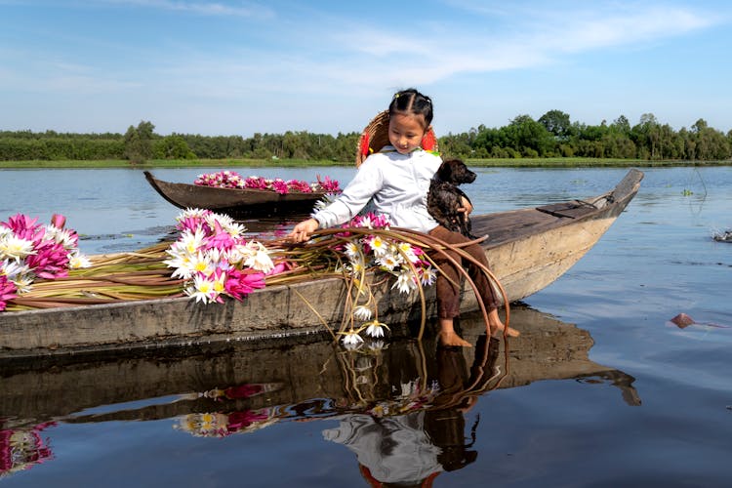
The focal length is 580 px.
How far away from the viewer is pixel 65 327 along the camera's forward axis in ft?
11.2

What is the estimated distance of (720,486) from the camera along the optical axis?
204 cm

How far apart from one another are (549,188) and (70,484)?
23346 millimetres

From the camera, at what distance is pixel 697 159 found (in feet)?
213

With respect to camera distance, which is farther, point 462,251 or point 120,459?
point 462,251

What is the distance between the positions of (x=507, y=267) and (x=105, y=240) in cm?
766

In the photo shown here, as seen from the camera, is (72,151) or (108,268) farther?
(72,151)

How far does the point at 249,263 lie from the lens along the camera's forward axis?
3711 millimetres

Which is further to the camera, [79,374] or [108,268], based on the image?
[108,268]

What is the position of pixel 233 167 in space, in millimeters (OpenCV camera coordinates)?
(-13442, -7788, 58500)

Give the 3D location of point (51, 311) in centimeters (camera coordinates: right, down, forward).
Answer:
(-183, 40, 335)

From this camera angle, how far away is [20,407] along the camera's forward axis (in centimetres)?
289

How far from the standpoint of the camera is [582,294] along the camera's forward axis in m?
5.37

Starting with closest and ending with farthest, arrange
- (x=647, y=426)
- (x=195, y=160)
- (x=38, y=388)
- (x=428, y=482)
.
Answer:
(x=428, y=482), (x=647, y=426), (x=38, y=388), (x=195, y=160)

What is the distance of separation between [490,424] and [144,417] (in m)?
1.63

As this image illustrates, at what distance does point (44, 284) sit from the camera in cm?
365

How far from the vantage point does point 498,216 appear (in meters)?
6.04

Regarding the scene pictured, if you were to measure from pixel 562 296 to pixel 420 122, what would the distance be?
248cm

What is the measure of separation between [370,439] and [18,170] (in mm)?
62647

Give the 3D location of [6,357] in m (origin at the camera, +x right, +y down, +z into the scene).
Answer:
(-2.14, 0.68, 3.42)

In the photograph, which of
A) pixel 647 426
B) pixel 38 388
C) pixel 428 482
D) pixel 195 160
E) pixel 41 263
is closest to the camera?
pixel 428 482

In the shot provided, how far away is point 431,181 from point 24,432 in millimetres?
2787

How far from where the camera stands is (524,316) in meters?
4.61
